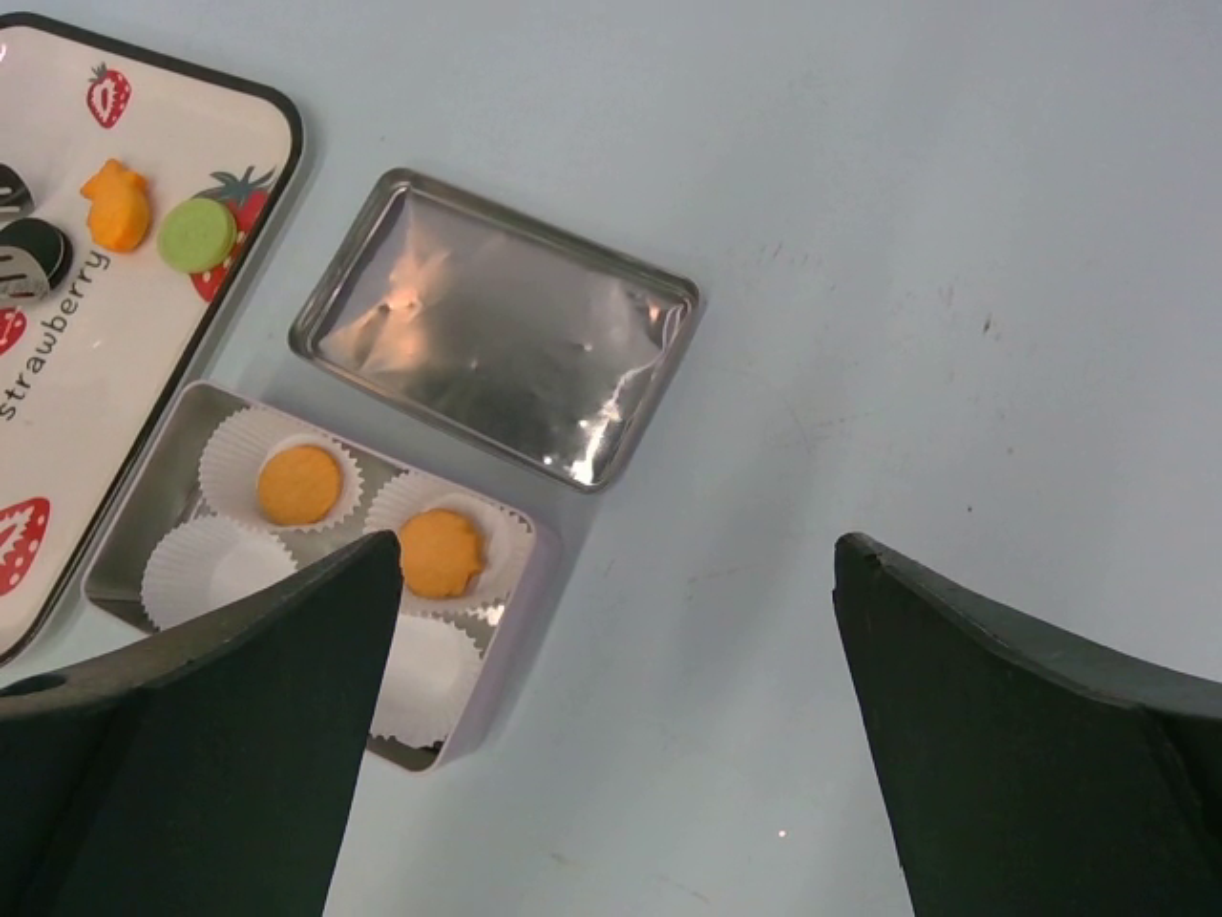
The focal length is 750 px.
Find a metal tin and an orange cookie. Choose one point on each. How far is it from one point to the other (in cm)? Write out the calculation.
Metal tin: at (520, 335), depth ≈ 38.2 cm
Orange cookie: at (440, 539), depth ≈ 34.4 cm
Gap across the image ≈ 10.6 cm
Depth gap = 38.2 - 34.4 = 3.8 cm
Distance = √(gap across the image² + depth gap²) = √(10.6² + 3.8²) = 11.3 cm
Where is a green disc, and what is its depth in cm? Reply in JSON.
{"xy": [197, 234], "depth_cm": 41.4}
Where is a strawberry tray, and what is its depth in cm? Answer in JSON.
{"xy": [96, 354], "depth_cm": 41.5}
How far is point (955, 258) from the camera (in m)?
0.359
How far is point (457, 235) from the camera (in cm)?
40.1
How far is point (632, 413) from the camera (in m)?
0.364
